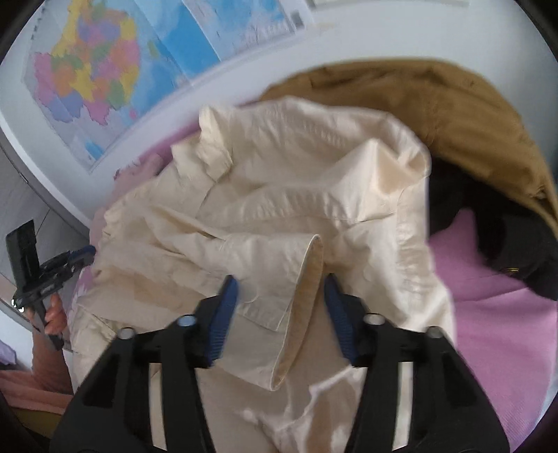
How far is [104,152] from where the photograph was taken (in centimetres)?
51.4

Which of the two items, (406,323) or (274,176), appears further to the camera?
(274,176)

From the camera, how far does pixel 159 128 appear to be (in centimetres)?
42.0

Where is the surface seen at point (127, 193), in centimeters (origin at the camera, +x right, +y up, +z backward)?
(-31.8, 6.7, -36.8)

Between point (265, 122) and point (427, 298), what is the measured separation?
8.43 inches

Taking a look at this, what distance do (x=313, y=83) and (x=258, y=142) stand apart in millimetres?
123

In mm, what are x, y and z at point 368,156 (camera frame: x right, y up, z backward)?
(56, 42, -121)

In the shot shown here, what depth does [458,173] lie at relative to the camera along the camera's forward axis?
136 mm

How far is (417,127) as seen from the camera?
118mm

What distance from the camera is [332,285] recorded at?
0.340 ft

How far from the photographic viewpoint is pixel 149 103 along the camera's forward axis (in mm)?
360

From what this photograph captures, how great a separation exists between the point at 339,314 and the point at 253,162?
0.652 ft

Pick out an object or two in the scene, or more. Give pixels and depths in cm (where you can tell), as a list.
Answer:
- shirt [296,167]: 19.7 cm
- brown jacket [436,115]: 10.9 cm
- black garment [506,251]
- sleeve cuff [307,279]

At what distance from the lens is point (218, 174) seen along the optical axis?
299mm

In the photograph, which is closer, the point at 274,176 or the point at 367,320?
the point at 367,320

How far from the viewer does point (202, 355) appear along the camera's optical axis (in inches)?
2.42

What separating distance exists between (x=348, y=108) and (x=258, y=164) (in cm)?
11.8

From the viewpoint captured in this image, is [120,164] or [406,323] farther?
[120,164]
